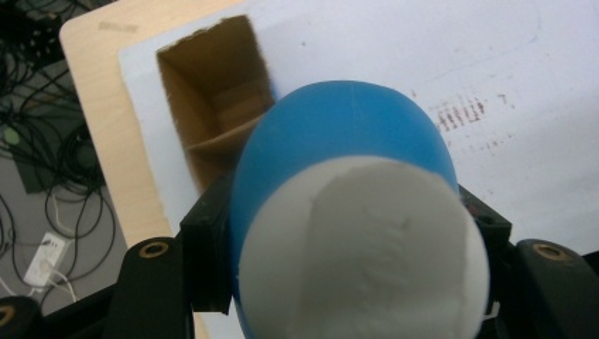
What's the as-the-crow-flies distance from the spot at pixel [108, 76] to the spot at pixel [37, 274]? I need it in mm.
About 1189 mm
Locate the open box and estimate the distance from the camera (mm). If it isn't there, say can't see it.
[212, 106], 441 mm
